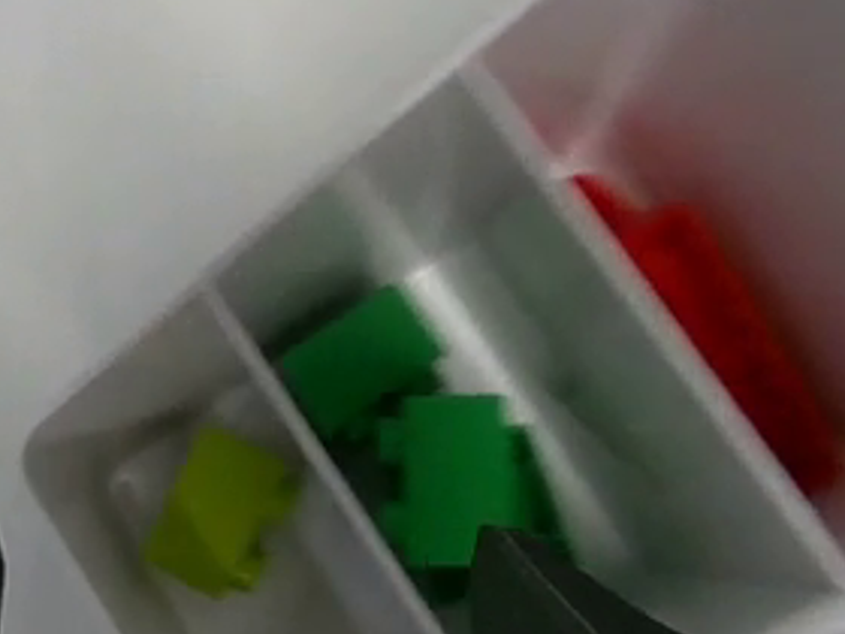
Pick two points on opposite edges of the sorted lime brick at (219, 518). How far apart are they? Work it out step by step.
Real size ~ 3.4 cm
Edges: (188, 585), (256, 443)
Size in pixels = sqrt((256 - 188)**2 + (585 - 443)**2) = 157 px
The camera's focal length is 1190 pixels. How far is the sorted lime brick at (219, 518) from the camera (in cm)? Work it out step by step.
Distance from the camera = focal length * real size / size in pixels = 1190 * 3.4 / 157 = 25.8 cm
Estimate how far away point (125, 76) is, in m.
0.298
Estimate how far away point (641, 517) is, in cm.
25.6
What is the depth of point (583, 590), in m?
0.117
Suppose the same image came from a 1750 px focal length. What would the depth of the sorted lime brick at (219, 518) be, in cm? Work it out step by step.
Distance from the camera = focal length * real size / size in pixels = 1750 * 3.4 / 157 = 37.9 cm
